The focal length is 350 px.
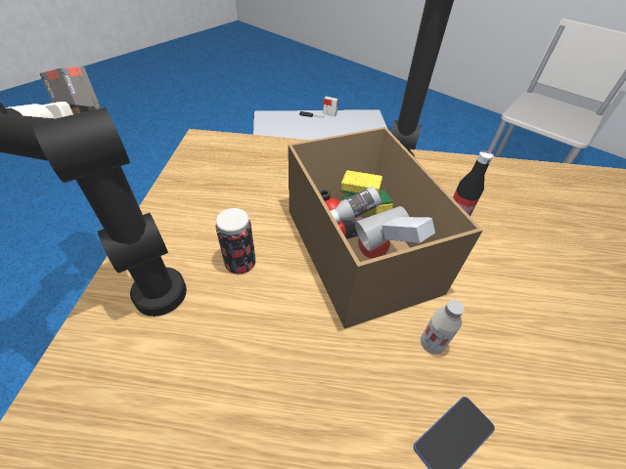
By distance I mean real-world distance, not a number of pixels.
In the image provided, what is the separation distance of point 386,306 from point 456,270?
16.5cm

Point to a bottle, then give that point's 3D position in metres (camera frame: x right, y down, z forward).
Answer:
(472, 184), at (0.385, -0.121, 0.852)

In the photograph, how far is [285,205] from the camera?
1008 millimetres

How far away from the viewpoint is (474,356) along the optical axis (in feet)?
2.379

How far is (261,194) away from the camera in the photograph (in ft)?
3.395

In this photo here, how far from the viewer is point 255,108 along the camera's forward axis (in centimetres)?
278.0

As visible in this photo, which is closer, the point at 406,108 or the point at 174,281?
the point at 174,281

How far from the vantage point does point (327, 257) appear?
0.749 metres

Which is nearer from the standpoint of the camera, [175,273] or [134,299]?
[134,299]

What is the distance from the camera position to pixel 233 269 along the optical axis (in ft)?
2.697

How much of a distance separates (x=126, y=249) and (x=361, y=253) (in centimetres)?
52.7

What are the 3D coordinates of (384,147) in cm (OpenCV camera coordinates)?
(18.5, -22.6, 91.1)

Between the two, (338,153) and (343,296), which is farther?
(338,153)

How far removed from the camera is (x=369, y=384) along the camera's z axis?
2.227ft

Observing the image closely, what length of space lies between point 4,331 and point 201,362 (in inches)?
51.95

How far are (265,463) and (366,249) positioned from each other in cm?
47.5

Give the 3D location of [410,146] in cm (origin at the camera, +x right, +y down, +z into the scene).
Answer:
(29.5, -26.8, 107.1)

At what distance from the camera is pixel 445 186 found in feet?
3.590

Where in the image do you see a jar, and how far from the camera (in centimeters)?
(236, 240), 74.9 centimeters
